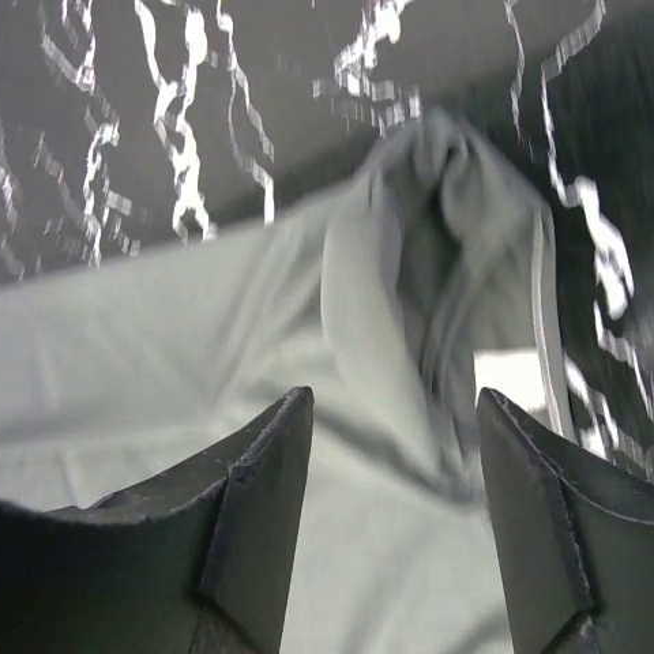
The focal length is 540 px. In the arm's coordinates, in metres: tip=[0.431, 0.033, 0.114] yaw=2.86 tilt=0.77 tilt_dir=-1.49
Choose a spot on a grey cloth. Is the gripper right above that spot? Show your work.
Grey cloth: pixel (98, 378)
Where the gripper would land: (468, 341)
Offset right in the image ≈ -0.226 m
Offset up in the image ≈ -0.033 m
Image right, in the arm's axes = (cos(yaw), sin(yaw)) = (cos(2.86), sin(2.86)) = (-0.961, 0.278)
Image up, in the arm's axes = (-sin(yaw), cos(yaw)) = (-0.278, -0.961)
Move = offset right × image right + offset up × image up = -0.226 × (-0.961, 0.278) + (-0.033) × (-0.278, -0.961) = (0.226, -0.031) m
Goal = tip + move = (0.431, 0.033) + (0.226, -0.031) = (0.657, 0.002) m
Distance to move = √(0.226² + (-0.031)²) = 0.228 m
Lined up (within 0.02 m)? 0.228 ≥ 0.02, so no
